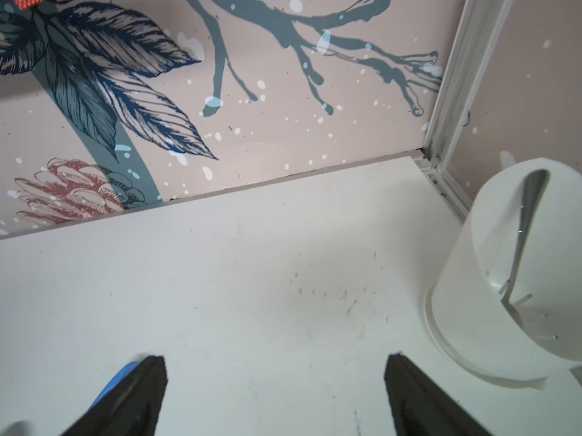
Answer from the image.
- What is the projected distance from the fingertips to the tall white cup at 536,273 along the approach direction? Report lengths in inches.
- 5.8 inches.
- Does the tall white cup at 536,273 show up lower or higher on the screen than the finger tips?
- Higher.
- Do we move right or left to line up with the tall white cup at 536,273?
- Right.
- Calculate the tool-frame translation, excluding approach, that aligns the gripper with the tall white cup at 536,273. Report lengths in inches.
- Right: 10.4 inches and down: 2.7 inches.
